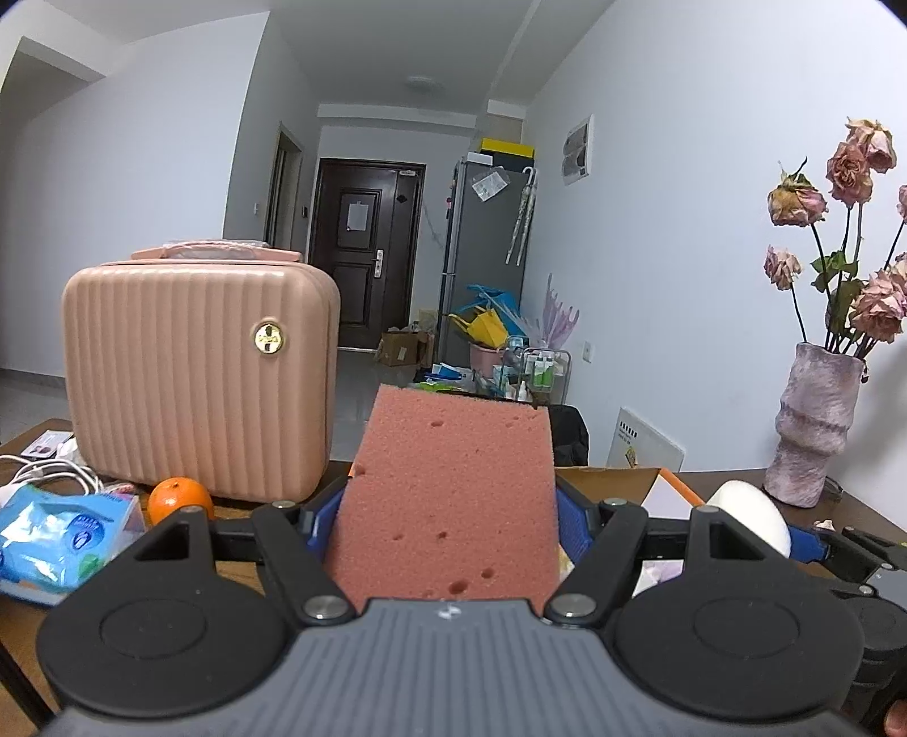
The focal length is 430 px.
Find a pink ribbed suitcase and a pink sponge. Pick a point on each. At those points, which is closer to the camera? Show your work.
Pink ribbed suitcase: pixel (199, 367), depth ≈ 33.3 cm
Pink sponge: pixel (448, 510), depth ≈ 12.4 cm
Comparison: 12.4 < 33.3
Closer: pink sponge
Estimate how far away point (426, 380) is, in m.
2.90
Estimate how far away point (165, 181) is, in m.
2.03
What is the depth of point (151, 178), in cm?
200.3
